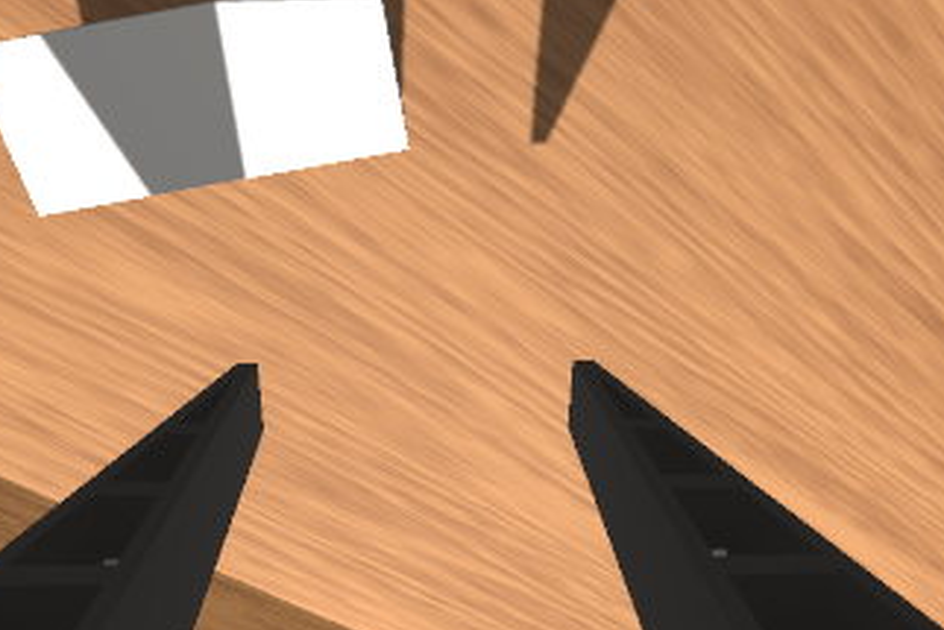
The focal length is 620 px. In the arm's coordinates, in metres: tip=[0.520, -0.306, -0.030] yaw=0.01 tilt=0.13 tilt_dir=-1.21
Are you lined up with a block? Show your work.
Block: at (197, 95)
Spot straight below the gripper: (405, 257)
Offset right in the image ~ -0.042 m
Offset up in the image ~ 0.061 m
Image right, in the arm's axes = (cos(yaw), sin(yaw)) = (cos(0.01), sin(0.01)) = (1.000, 0.010)
Image up, in the arm's axes = (-sin(yaw), cos(yaw)) = (-0.010, 1.000)
Move = offset right * image right + offset up * image up = -0.042 * (1.000, 0.010) + 0.061 * (-0.010, 1.000) = (-0.043, 0.061) m
Target = tip + move = (0.520, -0.306) + (-0.043, 0.061) = (0.477, -0.245) m
Length of the move = sqrt((-0.043)**2 + 0.061**2) = 0.075 m
Lined up (within 0.02 m)? 0.075 >= 0.02, so no
